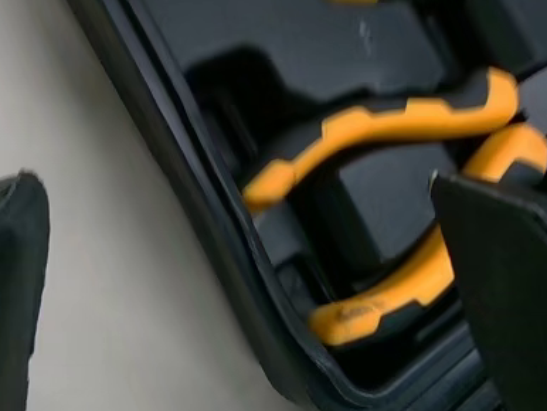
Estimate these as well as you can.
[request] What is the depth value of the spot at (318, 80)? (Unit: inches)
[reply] About 5.3 in
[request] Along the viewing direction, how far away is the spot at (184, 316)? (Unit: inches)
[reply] About 5.2 in
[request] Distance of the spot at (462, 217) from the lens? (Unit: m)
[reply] About 0.092 m
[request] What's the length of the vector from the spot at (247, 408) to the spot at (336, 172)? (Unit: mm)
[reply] About 61 mm
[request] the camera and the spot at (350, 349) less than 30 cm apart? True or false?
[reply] True
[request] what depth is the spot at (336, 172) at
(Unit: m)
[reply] About 0.130 m
